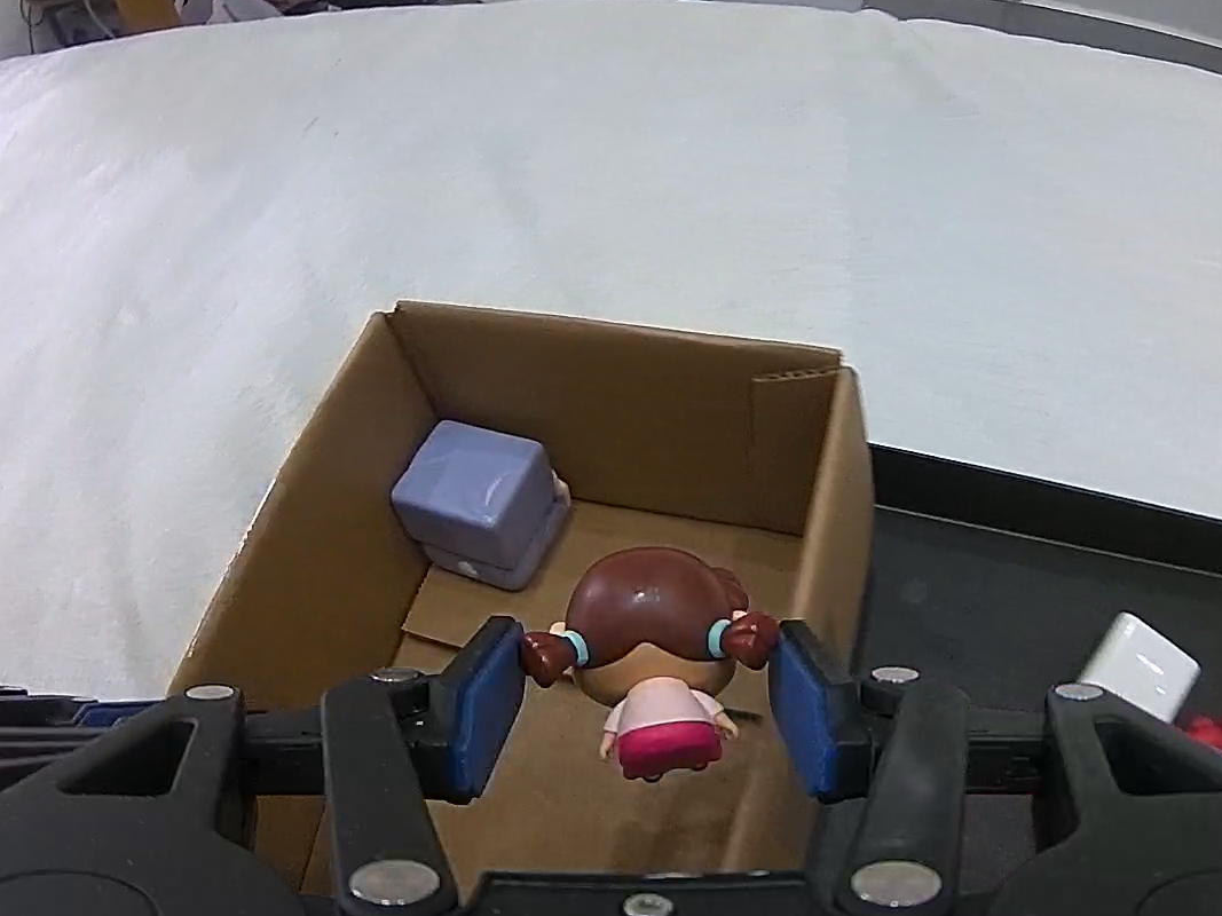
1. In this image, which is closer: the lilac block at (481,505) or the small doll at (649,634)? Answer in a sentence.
When the lilac block at (481,505) and the small doll at (649,634) are compared by distance to the camera, the closer is the small doll.
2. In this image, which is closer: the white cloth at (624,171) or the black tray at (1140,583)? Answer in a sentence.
When the white cloth at (624,171) and the black tray at (1140,583) are compared by distance to the camera, the closer is the black tray.
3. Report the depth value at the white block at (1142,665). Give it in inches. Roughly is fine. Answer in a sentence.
From where the picture was taken, the white block at (1142,665) is about 10in away.
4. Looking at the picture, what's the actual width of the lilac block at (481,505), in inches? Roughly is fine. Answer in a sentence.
Side to side, the width of the lilac block at (481,505) is about 2in.
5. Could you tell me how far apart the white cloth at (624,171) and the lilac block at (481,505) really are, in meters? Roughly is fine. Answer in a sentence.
Measured in 3D, the distance from the white cloth at (624,171) to the lilac block at (481,505) is 0.25m.
